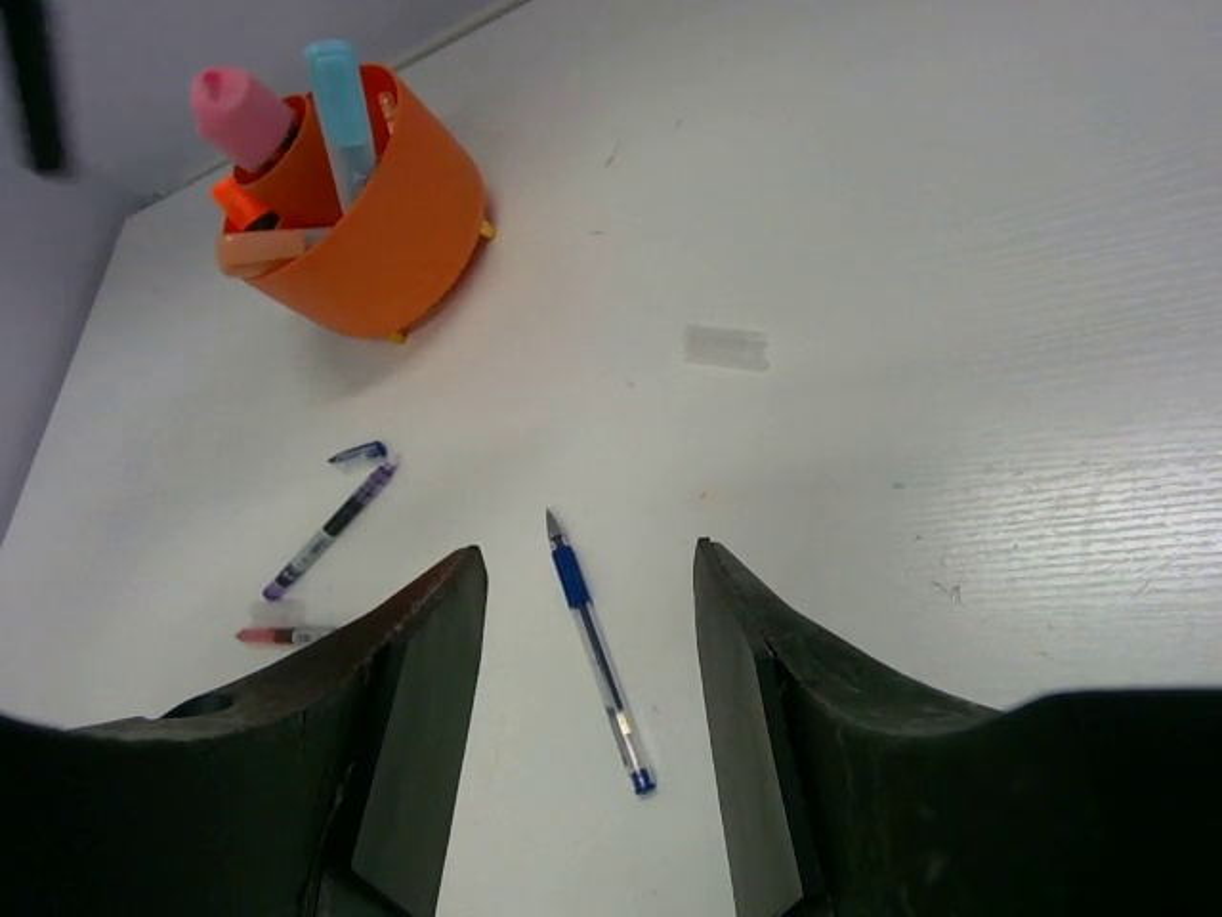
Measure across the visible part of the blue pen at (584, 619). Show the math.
Real size: about 13.5 cm
Endpoints: (547, 513), (647, 794)
Apparent size = sqrt((647 - 547)^2 + (794 - 513)^2) = 298 px
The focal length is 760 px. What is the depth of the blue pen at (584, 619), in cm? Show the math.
Depth = focal length * real size / apparent size = 760 * 13.5 / 298 = 34.4 cm
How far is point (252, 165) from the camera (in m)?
0.40
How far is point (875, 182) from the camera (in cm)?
34.5
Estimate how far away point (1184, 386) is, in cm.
25.2
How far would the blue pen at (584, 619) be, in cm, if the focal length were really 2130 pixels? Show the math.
Depth = focal length * real size / apparent size = 2130 * 13.5 / 298 = 96.5 cm
